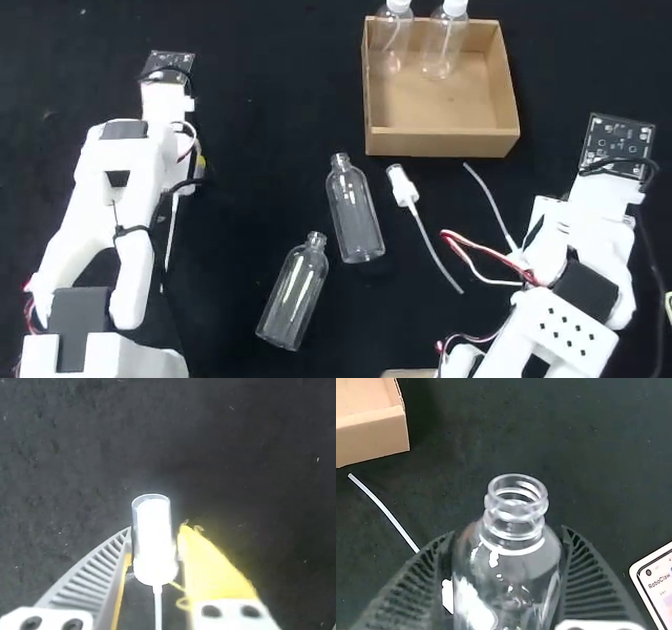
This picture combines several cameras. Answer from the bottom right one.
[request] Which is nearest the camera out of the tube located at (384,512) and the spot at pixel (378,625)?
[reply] spot at pixel (378,625)
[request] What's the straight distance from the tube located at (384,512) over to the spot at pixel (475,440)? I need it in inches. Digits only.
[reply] 3.5
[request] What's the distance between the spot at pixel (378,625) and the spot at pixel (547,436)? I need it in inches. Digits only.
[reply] 8.3
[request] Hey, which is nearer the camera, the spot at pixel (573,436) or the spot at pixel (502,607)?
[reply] spot at pixel (502,607)
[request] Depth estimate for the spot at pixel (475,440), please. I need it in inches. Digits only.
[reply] 9.6
